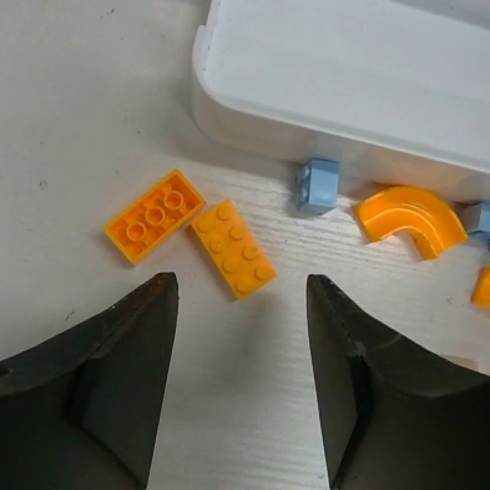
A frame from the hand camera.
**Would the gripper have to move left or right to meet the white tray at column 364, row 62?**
right

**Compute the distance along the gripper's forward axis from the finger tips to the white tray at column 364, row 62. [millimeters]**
around 87 mm

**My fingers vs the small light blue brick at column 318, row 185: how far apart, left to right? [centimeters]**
right 2.4 cm

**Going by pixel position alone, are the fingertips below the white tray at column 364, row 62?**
yes

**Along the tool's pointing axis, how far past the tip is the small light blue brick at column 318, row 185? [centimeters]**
around 3.5 cm

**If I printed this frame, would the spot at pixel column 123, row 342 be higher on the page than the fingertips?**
no

